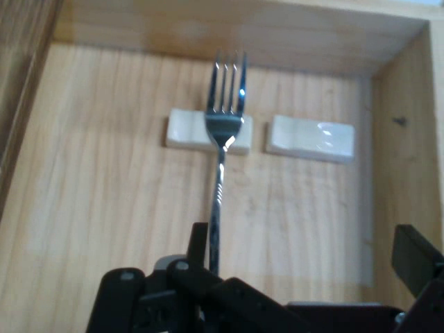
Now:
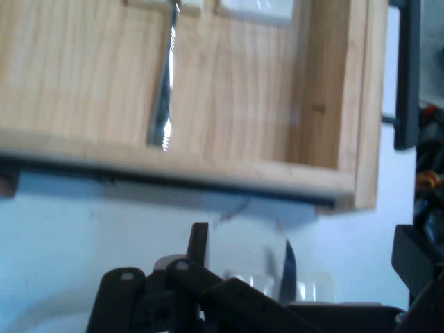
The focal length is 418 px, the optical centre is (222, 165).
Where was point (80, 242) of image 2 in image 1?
out of view
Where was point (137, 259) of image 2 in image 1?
out of view
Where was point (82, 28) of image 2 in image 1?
[115, 176]
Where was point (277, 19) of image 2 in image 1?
[336, 157]
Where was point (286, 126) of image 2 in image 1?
[358, 286]
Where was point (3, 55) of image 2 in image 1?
[23, 214]
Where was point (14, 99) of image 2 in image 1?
[35, 269]
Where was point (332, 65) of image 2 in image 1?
[418, 226]
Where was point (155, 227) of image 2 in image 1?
out of view
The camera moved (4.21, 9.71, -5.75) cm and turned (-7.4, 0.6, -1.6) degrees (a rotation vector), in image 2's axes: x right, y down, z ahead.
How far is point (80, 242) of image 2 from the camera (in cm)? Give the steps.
Same point in image 1: out of view, so can't triangulate
Depth by eye ≈ 38.4 cm
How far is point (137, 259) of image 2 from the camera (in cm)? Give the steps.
Same point in image 1: out of view, so can't triangulate
Depth by eye ≈ 38.5 cm
